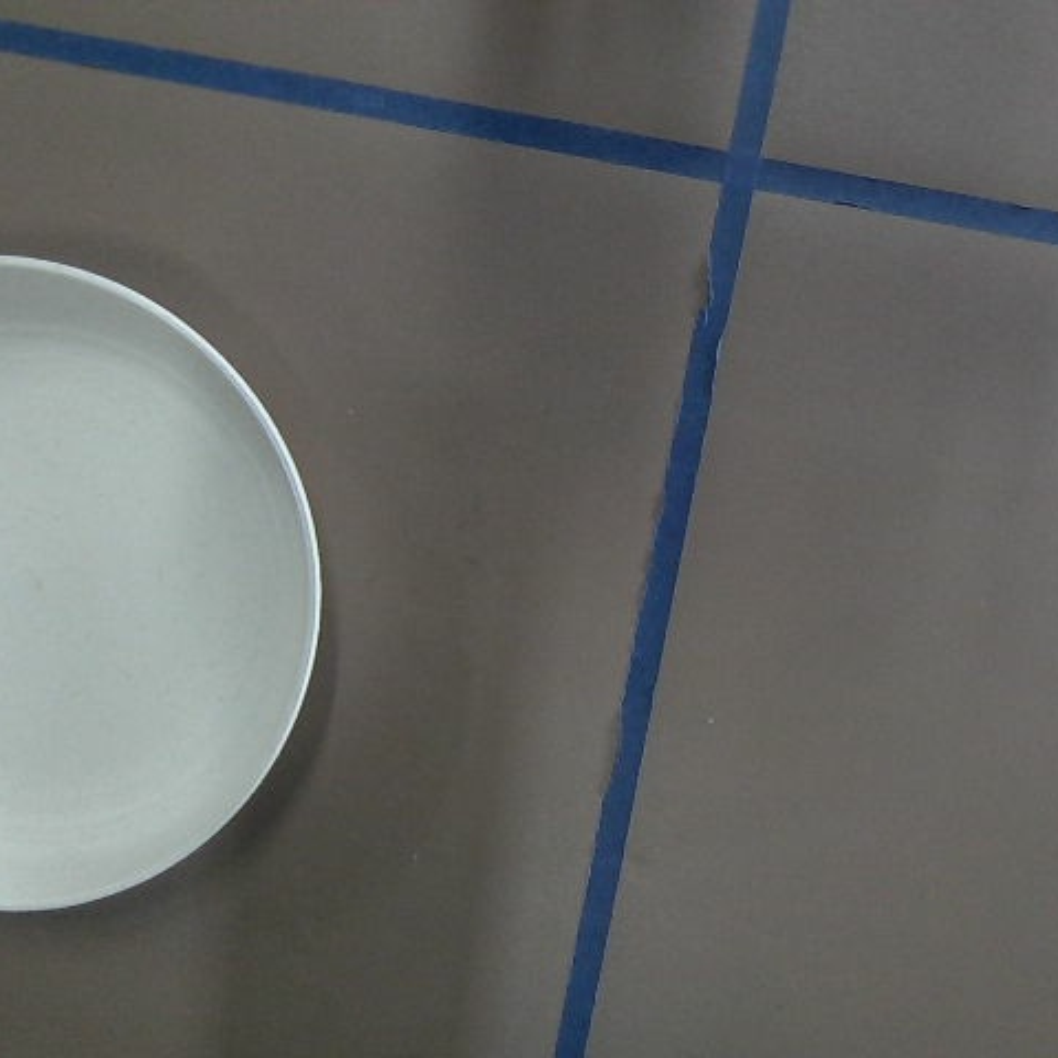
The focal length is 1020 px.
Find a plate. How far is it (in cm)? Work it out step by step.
Pixel: (95, 583)
Edges: (132, 292), (132, 887)
Span in the image = 887 - 292 = 595 px
True span ≈ 18.7 cm
Distance from the camera = focal length · true span / span in the image = 1020 · 18.7 / 595 = 32.1 cm
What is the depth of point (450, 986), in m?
0.339
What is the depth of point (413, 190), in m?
0.321
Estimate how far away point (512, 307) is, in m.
0.323
